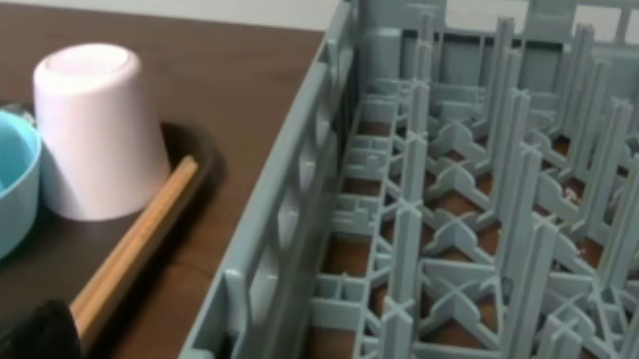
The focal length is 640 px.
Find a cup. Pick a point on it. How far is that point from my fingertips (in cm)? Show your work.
Where the fingertips would meet: pixel (377, 350), depth ≈ 9.5 cm
Cup: pixel (102, 165), depth ≈ 34.7 cm
Forward = object depth - fingertip depth = 34.7 - 9.5 = 25.2 cm
Right of the fingertips ≈ -15.1 cm
Down from the fingertips ≈ -0.8 cm
Straight-line distance = sqrt(forward^2 + right^2 + down^2) = sqrt(25.2^2 + (-15.1)^2 + (-0.8)^2) = 29.4 cm
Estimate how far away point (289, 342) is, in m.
0.259
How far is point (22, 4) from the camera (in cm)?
64.3
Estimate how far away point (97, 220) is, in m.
0.361
